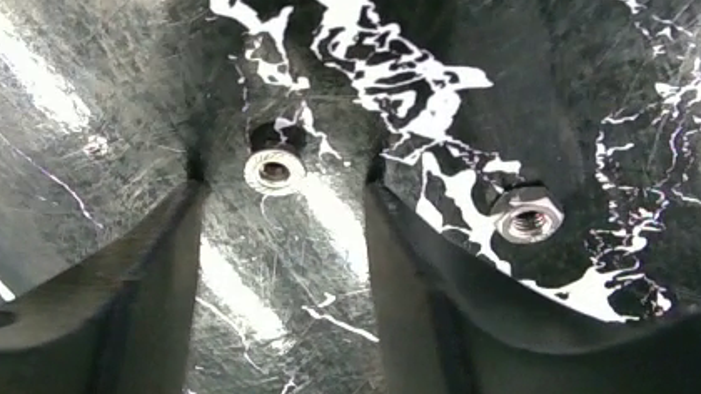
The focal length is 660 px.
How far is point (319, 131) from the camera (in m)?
0.138
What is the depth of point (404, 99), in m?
0.132
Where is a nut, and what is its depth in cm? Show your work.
Location: (524, 214)
Opposite edges: (504, 237), (549, 192)
Span in pixels = √((549 − 504)² + (237 − 192)²) = 64 px
Real span ≈ 1.4 cm
Depth = focal length × real span ÷ span in pixels = 660 × 1.4 ÷ 64 = 14.4 cm
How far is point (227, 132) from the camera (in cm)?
14.0
